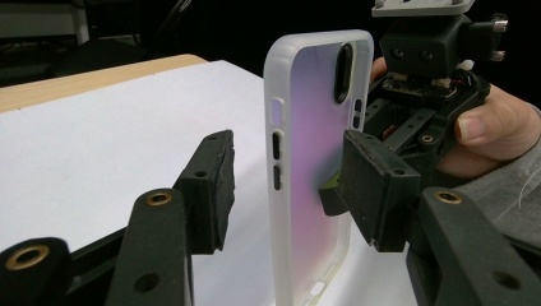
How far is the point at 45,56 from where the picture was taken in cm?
169.2

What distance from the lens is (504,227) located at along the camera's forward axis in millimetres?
222

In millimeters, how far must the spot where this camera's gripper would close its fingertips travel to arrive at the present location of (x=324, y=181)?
49

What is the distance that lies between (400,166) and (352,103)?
0.252 ft

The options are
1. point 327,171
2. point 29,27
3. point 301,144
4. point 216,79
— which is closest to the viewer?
point 301,144

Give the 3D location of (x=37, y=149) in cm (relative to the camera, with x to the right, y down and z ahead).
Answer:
(-25.3, -0.3, 29.9)

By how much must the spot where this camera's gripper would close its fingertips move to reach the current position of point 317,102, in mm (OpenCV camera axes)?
(12, -25, 15)

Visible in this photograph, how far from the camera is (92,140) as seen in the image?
1.081 ft

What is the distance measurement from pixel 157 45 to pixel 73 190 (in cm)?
58.5

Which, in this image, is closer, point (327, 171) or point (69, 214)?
point (327, 171)

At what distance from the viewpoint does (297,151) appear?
126mm

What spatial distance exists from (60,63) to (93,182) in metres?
0.783

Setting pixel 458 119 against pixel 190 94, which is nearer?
pixel 458 119

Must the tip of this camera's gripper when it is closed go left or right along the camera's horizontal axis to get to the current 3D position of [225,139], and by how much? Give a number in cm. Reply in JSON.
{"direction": "left", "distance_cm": 2.6}

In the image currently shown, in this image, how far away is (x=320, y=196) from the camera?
153 mm

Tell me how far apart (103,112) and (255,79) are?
1.014 feet

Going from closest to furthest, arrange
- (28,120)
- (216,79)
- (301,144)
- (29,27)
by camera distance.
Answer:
(301,144)
(28,120)
(216,79)
(29,27)

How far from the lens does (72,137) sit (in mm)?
326

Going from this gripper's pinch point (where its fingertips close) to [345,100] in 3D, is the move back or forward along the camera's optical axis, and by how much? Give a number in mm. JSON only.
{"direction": "forward", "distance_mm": 34}

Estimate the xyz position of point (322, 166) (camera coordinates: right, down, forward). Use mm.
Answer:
(28, 7, 146)

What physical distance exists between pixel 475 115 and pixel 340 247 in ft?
0.386

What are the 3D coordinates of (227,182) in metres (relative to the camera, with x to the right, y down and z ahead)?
(-0.015, 0.011, 0.098)

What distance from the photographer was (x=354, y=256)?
0.955 feet

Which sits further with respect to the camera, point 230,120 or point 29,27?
point 29,27

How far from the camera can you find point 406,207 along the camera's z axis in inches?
3.05

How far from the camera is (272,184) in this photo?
10.7 centimetres

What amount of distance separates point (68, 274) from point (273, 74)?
0.248 feet
